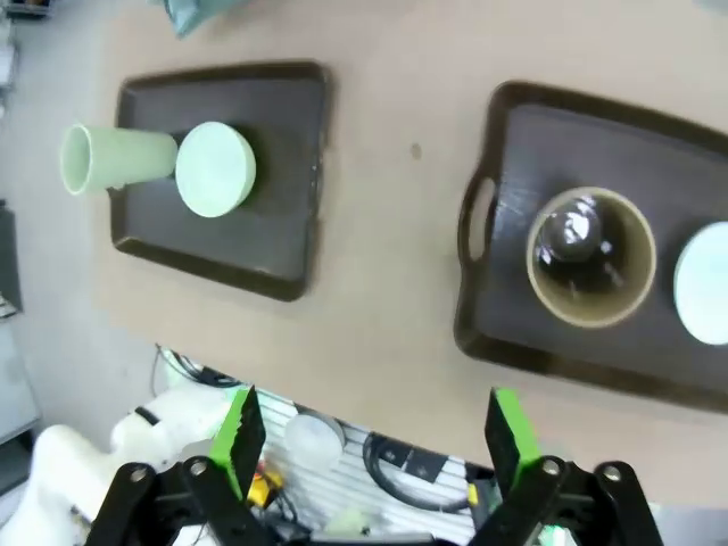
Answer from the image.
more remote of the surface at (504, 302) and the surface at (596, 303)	surface at (504, 302)
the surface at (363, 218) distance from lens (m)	0.463
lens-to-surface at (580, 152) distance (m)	0.359
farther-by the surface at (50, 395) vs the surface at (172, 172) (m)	2.245
